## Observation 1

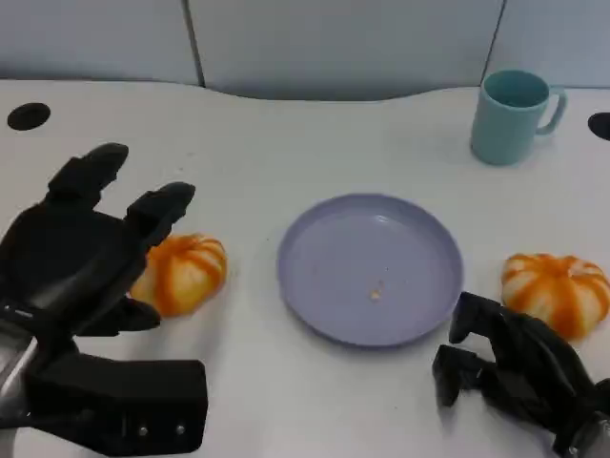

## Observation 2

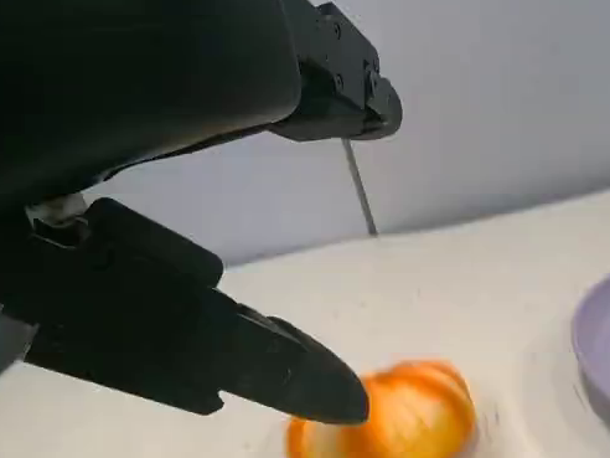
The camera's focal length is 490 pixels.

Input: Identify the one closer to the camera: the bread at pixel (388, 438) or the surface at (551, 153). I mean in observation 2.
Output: The bread at pixel (388, 438)
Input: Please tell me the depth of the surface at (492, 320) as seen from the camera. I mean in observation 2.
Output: 37.1 centimeters
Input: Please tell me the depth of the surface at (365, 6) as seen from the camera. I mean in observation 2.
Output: 52.5 centimeters
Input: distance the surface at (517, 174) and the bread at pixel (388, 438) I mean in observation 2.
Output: 41.3 centimeters
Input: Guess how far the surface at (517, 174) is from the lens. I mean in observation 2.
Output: 55.5 centimeters
